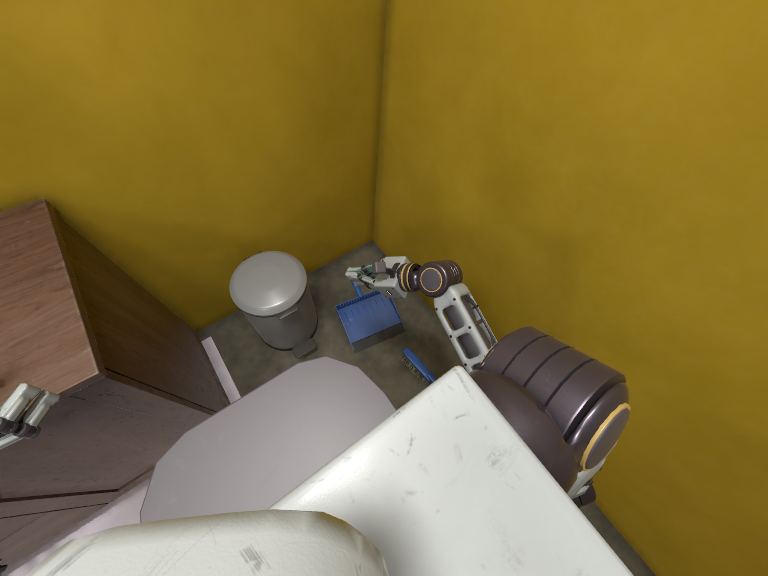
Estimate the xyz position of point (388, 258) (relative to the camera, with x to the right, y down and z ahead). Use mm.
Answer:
(10, -67, 732)

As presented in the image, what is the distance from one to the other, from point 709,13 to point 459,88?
1.439 ft

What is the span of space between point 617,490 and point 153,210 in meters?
1.572

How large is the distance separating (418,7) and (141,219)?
33.71 inches

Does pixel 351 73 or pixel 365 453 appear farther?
pixel 351 73

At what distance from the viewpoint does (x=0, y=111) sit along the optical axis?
0.553 metres

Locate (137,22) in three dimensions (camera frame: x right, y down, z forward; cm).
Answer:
(-43.8, -47.2, 57.1)

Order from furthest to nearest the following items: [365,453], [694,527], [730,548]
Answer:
1. [694,527]
2. [730,548]
3. [365,453]

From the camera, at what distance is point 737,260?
19.13 inches

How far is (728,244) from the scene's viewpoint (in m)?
0.486

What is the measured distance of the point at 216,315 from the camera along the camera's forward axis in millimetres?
1333

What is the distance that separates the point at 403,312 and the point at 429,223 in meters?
0.467

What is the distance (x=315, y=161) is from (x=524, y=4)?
677 mm

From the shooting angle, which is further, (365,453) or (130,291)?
(130,291)

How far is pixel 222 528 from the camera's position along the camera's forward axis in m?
0.052

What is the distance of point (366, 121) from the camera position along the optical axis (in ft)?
3.421

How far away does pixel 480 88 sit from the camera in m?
0.703

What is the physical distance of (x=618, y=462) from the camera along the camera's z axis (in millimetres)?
927

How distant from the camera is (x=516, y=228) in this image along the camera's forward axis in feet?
2.669

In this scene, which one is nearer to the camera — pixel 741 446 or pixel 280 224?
pixel 741 446

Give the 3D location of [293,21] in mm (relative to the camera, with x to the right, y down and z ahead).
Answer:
(-201, -591, 712)

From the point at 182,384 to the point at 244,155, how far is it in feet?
2.099

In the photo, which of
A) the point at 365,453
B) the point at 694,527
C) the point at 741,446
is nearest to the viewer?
the point at 365,453
